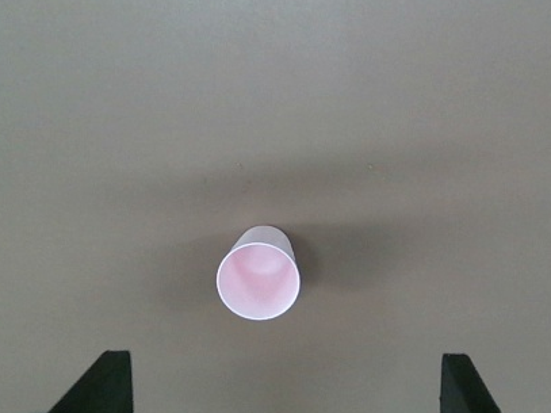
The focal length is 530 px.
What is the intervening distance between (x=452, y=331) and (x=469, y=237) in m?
0.111

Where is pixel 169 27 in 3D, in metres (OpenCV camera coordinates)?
(-0.101, -0.173, 0.504)

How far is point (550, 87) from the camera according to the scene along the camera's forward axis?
503mm

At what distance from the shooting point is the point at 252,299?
517mm

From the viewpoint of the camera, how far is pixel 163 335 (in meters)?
0.598

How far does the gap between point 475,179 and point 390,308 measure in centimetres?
16.9

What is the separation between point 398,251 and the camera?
56.0cm

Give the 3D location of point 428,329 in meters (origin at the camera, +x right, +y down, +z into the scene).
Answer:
(0.172, 0.137, 0.585)

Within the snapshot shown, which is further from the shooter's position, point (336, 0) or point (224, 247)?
point (224, 247)

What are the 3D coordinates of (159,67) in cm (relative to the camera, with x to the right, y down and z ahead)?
(-11.3, -13.7, 51.6)

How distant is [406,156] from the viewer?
0.530 meters

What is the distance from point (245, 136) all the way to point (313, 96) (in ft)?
0.259

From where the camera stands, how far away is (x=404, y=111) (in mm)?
517

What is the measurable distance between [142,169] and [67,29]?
15.3cm

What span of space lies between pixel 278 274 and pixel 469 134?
24.4cm

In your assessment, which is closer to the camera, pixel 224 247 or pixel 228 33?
pixel 228 33

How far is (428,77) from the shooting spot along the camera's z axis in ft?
1.662

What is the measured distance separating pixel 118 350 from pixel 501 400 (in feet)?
1.446

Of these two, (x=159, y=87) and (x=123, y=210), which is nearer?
(x=159, y=87)

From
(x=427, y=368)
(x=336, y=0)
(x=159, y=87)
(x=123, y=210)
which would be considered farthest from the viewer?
(x=427, y=368)

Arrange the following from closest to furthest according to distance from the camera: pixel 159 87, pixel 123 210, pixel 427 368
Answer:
pixel 159 87 → pixel 123 210 → pixel 427 368

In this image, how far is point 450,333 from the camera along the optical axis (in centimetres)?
58.5

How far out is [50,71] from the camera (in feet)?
1.710
